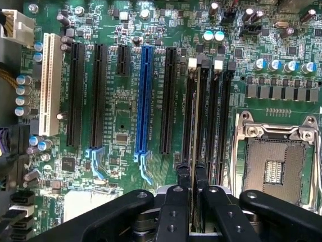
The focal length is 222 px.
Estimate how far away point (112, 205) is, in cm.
9.2
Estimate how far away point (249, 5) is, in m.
0.188
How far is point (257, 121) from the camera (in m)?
0.191
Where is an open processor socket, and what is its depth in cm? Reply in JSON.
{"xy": [274, 163], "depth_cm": 19.0}
